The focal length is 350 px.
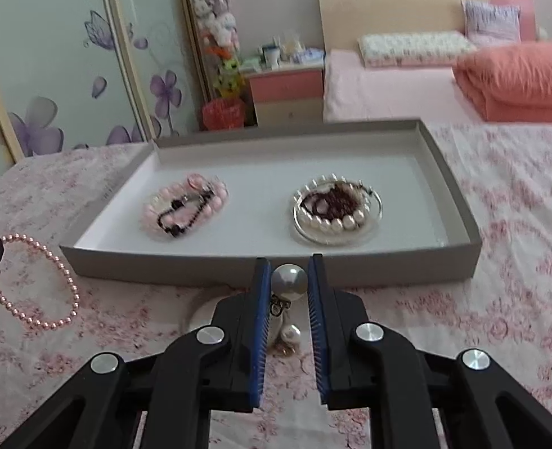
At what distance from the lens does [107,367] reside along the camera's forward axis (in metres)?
0.069

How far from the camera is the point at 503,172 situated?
0.976 ft

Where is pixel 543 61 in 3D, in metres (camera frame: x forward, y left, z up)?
(0.844, -0.943, 0.538)

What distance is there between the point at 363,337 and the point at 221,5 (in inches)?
87.01

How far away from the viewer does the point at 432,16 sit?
67.75 inches

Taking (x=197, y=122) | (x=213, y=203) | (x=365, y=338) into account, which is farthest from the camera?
(x=197, y=122)

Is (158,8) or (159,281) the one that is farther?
(158,8)

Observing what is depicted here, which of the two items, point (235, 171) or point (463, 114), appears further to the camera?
point (463, 114)

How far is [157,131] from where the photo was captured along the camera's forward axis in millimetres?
1749

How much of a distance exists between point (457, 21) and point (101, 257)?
2325 millimetres

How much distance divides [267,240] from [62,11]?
4.507 ft

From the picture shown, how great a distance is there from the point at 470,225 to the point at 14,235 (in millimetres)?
484

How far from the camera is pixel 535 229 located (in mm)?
229

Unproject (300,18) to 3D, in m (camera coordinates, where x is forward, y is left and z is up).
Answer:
(1.957, -0.149, 1.322)

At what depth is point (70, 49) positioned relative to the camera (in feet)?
3.554

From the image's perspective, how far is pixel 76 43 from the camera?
1.110 m

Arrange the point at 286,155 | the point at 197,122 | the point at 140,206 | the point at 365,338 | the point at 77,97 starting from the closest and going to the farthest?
the point at 365,338 < the point at 140,206 < the point at 286,155 < the point at 77,97 < the point at 197,122

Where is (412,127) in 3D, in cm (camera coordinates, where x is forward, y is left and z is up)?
(35.2, -15.1, 10.4)

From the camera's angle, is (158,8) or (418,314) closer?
(418,314)

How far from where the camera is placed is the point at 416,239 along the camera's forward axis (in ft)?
0.826

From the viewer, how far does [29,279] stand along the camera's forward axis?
28.1cm

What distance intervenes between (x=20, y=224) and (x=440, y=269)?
0.475 m

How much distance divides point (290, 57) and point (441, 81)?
37.89 inches
